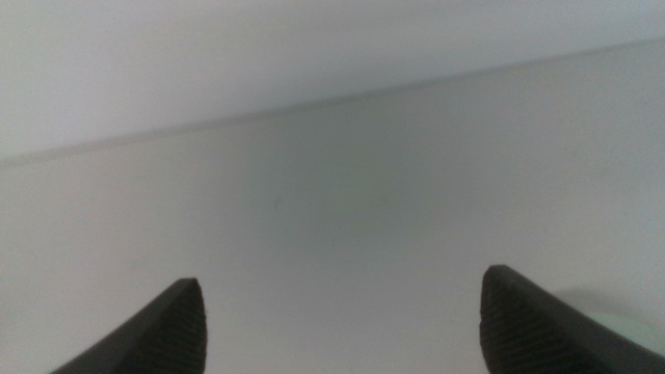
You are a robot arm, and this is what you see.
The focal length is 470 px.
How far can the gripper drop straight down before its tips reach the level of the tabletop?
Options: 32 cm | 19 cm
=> 32 cm
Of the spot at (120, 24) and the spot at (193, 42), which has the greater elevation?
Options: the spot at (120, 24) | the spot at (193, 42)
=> the spot at (120, 24)
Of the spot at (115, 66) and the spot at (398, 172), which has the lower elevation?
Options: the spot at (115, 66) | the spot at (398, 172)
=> the spot at (398, 172)
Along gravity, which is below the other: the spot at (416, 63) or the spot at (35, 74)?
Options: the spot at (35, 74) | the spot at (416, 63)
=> the spot at (416, 63)
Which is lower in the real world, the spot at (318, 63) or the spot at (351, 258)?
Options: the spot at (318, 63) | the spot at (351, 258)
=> the spot at (351, 258)
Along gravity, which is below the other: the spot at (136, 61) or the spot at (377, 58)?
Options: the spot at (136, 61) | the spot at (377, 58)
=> the spot at (377, 58)
